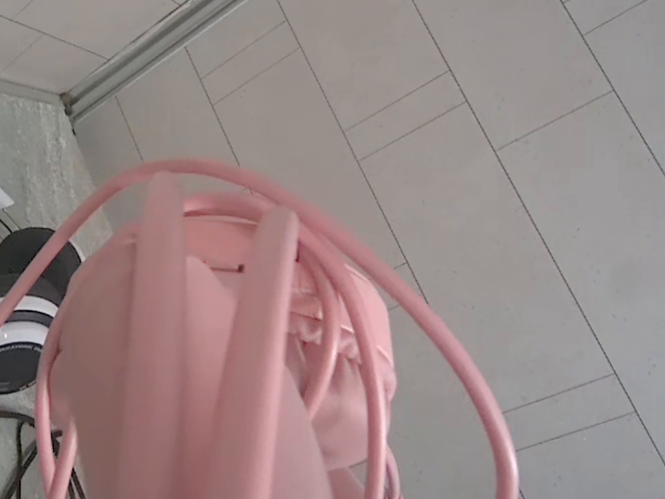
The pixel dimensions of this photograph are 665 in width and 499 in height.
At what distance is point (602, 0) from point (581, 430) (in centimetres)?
41.1

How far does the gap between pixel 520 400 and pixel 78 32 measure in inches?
25.02

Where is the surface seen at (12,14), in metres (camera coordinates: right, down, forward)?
(-0.348, -0.240, 0.659)

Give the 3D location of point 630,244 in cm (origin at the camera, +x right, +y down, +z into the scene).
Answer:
(27.8, -0.9, 78.3)

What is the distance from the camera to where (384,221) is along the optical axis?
828 mm

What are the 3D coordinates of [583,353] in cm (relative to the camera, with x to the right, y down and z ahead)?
(23.8, 9.6, 79.6)

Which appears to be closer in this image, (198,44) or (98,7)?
(98,7)

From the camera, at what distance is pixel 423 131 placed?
813 mm

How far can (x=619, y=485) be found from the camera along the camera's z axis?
0.799m

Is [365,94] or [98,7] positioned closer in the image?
[98,7]

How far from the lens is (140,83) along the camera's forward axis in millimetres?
882

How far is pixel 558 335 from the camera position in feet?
2.625

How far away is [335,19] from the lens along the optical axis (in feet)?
2.704

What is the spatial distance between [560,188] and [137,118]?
20.12 inches

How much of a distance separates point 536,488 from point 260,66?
21.06 inches

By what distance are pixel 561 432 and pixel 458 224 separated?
221mm

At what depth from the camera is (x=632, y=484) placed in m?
0.796

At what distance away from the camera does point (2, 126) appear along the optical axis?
687 mm

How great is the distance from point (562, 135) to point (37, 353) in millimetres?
576

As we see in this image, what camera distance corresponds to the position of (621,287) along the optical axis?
0.787m
